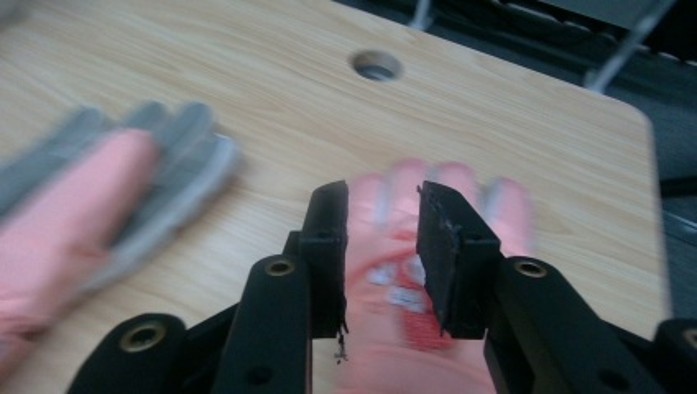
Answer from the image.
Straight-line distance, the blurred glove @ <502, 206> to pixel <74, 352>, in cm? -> 22.8 centimetres.
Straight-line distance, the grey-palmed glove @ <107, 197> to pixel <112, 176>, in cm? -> 1.1 centimetres.
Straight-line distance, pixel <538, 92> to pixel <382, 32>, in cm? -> 16.6 centimetres.
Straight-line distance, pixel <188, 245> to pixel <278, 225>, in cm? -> 5.3 centimetres.
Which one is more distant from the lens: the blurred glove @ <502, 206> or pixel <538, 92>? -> Pixel <538, 92>.
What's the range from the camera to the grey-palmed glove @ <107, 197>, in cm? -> 17.0 centimetres.
